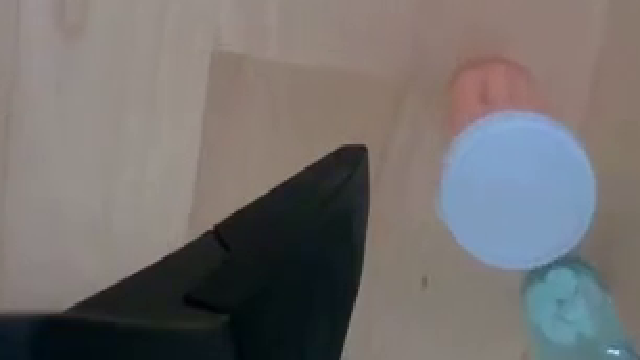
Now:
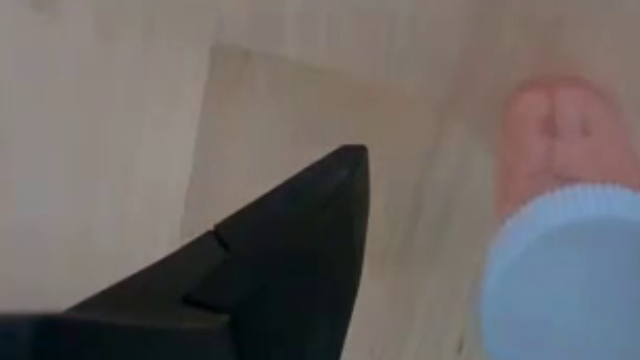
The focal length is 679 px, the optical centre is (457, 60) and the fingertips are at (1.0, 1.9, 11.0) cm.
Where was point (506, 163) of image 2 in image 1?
[452, 123]
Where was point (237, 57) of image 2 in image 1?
[232, 62]
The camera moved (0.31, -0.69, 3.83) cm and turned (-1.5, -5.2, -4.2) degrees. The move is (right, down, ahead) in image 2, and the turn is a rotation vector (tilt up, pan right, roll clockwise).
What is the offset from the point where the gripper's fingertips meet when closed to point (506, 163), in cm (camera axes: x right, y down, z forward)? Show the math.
Match in image 1: (452, 123)
Lens distortion: small
Corrected for the turn = (452, 123) rotated by (1.5, 5.2, 4.2) degrees = (510, 107)
Shift in y = 107 − 163 = -56 px
Pixels from centre = 107 − 60 = 47 px
Depth = (focal length × move down − pixels from centre × move ahead) / shift = (679 × (-0.69) − 47 × 3.83) / (-56) = (-468.51 − 180.01) / (-56) = -648.52 / (-56) = 11.6 cm
Right of the camera = (x − centre x) × depth / focal length = (506 − 457) × 11.6 / 679 = 0.8 cm
Down from the camera = (y − centre y) × depth / focal length = (163 − 60) × 11.6 / 679 = 1.8 cm
Offset = (right, down, depth) − fingertips = (0.8, 1.8, 11.6) − (1.0, 1.9, 11.0) = (-0.2, -0.1, 0.6) cm
Would the fingertips close on that exact spot? maybe
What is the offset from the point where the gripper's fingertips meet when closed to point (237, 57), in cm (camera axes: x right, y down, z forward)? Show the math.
Match in image 1: (232, 62)
Lens distortion: small
Corrected for the turn = (232, 62) rotated by (1.5, 5.2, 4.2) degrees = (300, 31)
Shift in x = 300 − 237 = 63 px
Pixels from centre = 300 − 457 = -157 px
Depth = (focal length × move right − pixels from centre × move ahead) / shift = (679 × 0.31 − (-157) × 3.83) / 63 = (210.49 − (-601.31)) / 63 = 811.8 / 63 = 12.9 cm
Right of the camera = (x − centre x) × depth / focal length = (237 − 457) × 12.9 / 679 = -4.2 cm
Down from the camera = (y − centre y) × depth / focal length = (57 − 60) × 12.9 / 679 = -0.1 cm
Offset = (right, down, depth) − fingertips = (-4.2, -0.1, 12.9) − (1.0, 1.9, 11.0) = (-5.2, -2.0, 1.9) cm
Would the fingertips close on that exact spot? no
